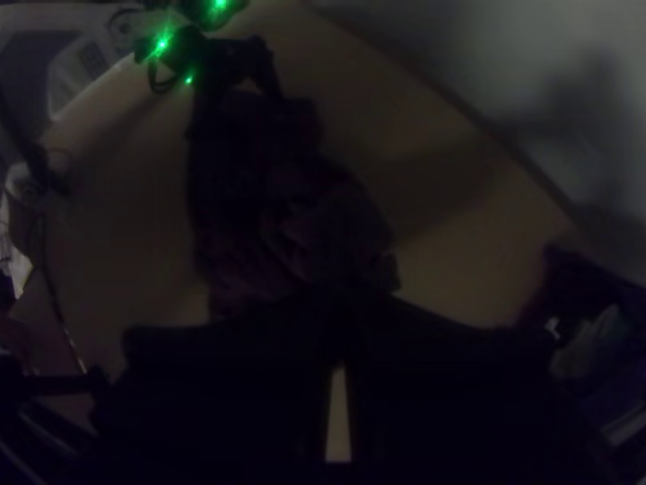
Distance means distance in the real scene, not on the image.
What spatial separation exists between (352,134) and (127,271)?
1.328ft

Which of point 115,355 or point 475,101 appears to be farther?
point 475,101

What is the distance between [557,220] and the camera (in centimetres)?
39.6

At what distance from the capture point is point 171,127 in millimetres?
469

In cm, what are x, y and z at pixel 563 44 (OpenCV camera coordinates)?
(37.3, -29.6, 29.2)

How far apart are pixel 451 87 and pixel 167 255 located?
62.7 centimetres

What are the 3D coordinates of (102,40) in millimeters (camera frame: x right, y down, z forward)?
(-769, -639, 668)

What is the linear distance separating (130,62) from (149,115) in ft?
0.758

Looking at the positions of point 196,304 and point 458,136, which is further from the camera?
point 458,136

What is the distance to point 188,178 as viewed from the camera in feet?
1.379

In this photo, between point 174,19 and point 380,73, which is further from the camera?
point 380,73

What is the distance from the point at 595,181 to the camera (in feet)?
1.321

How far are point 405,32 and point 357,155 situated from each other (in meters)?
0.370

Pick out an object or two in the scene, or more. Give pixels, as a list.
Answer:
- shirt (288, 216)

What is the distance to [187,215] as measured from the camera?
411 mm

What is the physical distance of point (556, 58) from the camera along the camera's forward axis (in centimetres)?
32.0

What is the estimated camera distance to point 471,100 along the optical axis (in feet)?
1.792

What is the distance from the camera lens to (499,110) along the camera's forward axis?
504mm
